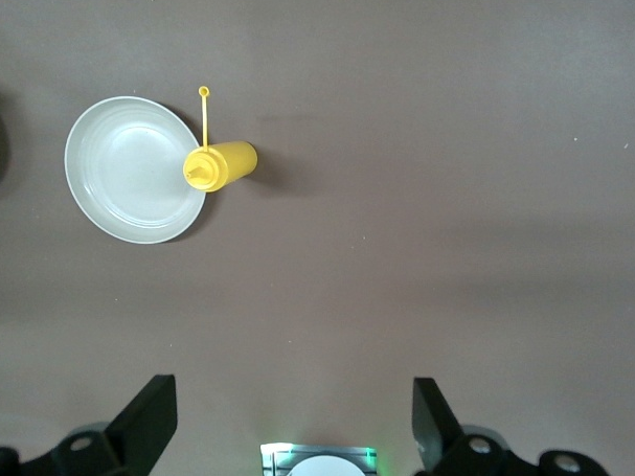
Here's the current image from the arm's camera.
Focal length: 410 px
Measure the straight-line distance from the surface at (18,327) to the surface at (297,100).
A. 583 millimetres
B. 307 millimetres
Answer:
A
Report the depth value at the surface at (451,127).
A. 154 millimetres
B. 962 millimetres
C. 522 millimetres
D. 283 millimetres
Answer:
C
What is the Euclidean distance between the surface at (172,362) and the surface at (201,417)?
A. 162 millimetres
B. 113 millimetres
Answer:
B
Guess how far the surface at (172,362) is from the lens.
A. 1396 millimetres
B. 659 millimetres
C. 311 millimetres
Answer:
B
Distance of the surface at (201,417) from the lens?
A. 69 millimetres
B. 684 millimetres
C. 318 millimetres
D. 148 millimetres
Answer:
B
Is the surface at (18,327) or the surface at (248,187) the nearer one?
A. the surface at (248,187)
B. the surface at (18,327)
Answer:
A
What is the distance between the camera and the surface at (607,251)?
A. 1085 millimetres
B. 549 millimetres
Answer:
B
